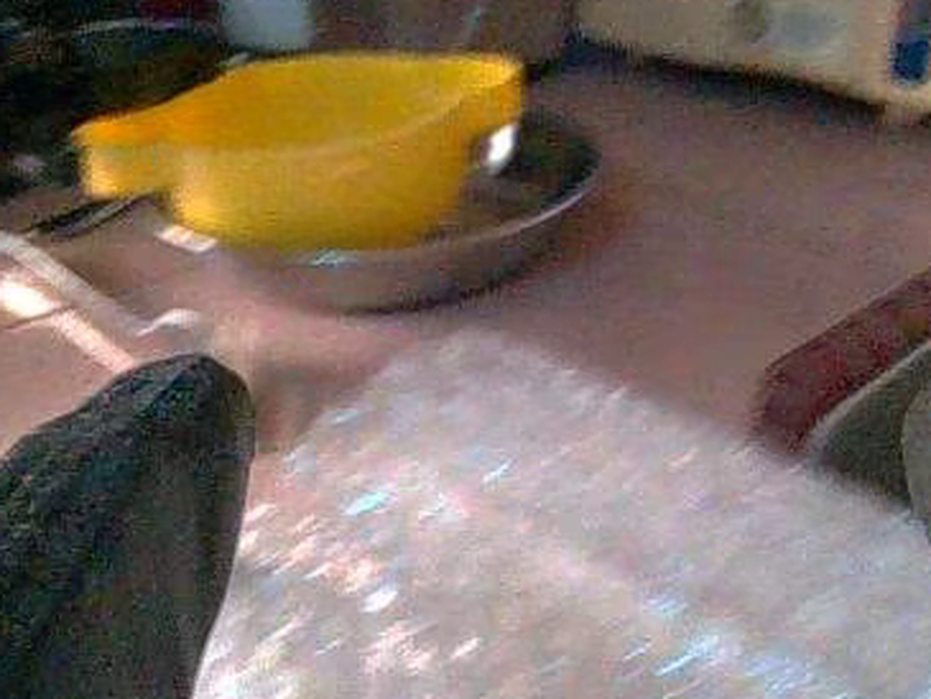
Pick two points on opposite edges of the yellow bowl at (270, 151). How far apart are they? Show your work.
Physical span ≈ 12.2 cm
Opposite edges: (80, 151), (470, 151)
Apparent span = 470 - 80 = 390 px
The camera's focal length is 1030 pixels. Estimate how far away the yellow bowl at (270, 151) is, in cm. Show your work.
Depth = focal length · physical span / apparent span = 1030 · 12.2 / 390 = 32.2 cm
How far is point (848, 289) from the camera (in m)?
0.344
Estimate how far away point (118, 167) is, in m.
0.307
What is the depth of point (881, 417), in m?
0.325
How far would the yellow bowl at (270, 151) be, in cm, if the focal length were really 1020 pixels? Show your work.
Depth = focal length · physical span / apparent span = 1020 · 12.2 / 390 = 31.9 cm
